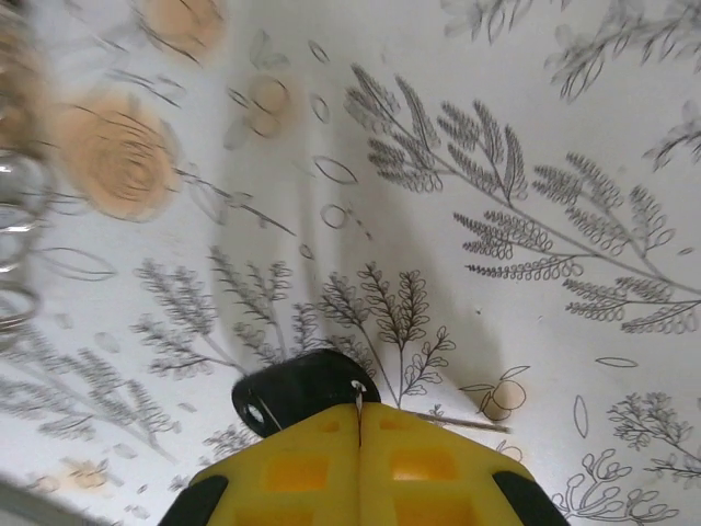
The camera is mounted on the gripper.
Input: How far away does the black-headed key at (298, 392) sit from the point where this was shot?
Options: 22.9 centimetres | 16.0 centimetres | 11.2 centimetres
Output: 11.2 centimetres
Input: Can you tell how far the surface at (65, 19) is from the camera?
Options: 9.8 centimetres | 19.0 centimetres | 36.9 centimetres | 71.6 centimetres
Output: 9.8 centimetres
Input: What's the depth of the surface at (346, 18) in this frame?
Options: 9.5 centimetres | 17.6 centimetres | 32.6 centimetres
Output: 9.5 centimetres
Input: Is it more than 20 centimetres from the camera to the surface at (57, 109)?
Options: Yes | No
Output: No
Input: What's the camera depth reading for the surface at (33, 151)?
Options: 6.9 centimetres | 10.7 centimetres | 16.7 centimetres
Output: 10.7 centimetres
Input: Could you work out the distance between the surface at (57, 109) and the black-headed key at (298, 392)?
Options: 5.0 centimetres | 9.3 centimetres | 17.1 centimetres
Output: 9.3 centimetres
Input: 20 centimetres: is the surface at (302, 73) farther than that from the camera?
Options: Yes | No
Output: No
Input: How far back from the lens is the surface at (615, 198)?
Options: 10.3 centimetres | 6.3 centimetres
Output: 10.3 centimetres
